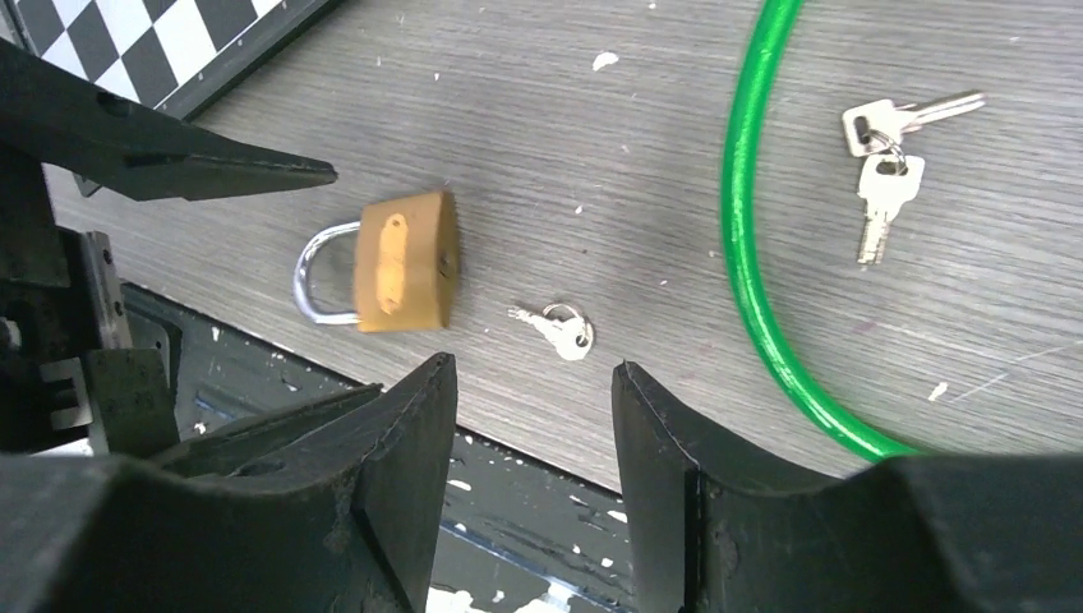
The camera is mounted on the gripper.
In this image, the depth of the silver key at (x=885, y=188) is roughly 197 mm.
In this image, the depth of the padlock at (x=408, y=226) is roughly 262 mm.
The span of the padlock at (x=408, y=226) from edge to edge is 62 mm.
